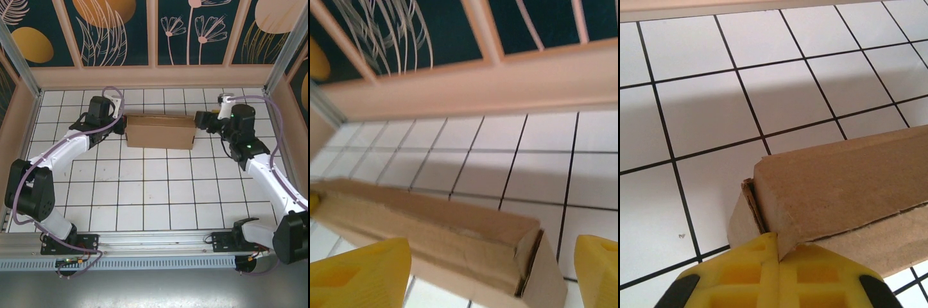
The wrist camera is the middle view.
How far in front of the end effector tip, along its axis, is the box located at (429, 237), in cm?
8.9 centimeters
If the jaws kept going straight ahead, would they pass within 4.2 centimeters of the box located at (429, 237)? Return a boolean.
False
